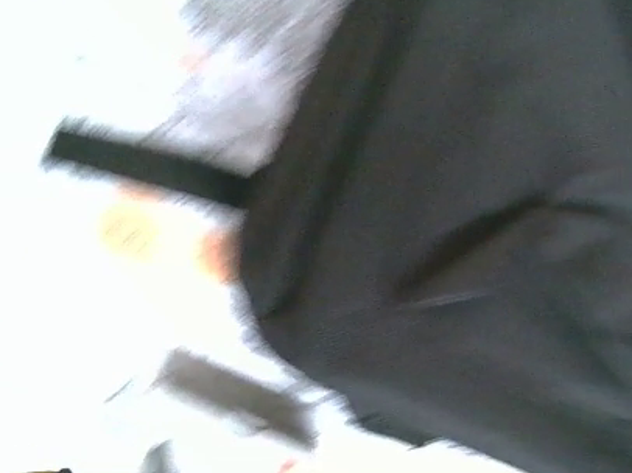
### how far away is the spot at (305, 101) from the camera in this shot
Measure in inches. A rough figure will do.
around 10 inches

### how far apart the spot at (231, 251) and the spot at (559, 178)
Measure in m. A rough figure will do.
around 0.15 meters

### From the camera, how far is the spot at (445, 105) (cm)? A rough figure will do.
around 22 centimeters

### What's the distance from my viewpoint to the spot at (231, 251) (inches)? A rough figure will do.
around 12 inches

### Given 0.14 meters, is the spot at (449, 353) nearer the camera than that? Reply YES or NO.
NO

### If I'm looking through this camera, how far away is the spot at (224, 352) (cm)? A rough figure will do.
around 29 centimeters

